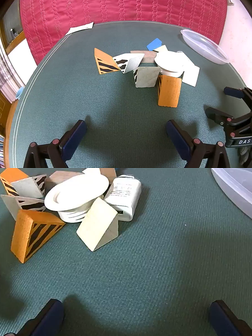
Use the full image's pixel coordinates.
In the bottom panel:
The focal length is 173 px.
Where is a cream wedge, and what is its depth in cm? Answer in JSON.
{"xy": [99, 225], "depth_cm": 13.9}
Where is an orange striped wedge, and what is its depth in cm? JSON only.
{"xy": [32, 234], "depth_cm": 12.9}
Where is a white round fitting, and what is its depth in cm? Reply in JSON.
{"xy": [77, 195], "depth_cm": 14.8}
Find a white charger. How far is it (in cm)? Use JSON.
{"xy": [124, 195], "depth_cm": 15.4}
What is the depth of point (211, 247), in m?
0.145
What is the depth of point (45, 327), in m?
0.078
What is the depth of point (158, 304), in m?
0.115
